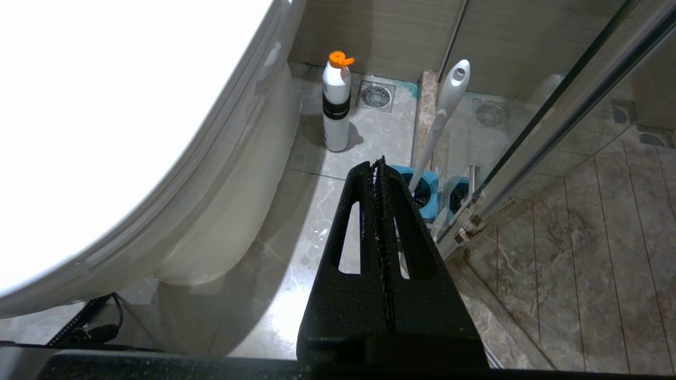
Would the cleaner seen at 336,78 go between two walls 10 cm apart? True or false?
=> True.
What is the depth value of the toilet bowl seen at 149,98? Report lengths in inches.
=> 13.8 in.
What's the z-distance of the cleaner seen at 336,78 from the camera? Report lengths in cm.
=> 64.7 cm.
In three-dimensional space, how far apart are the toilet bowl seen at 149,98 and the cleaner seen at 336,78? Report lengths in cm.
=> 37.3 cm.
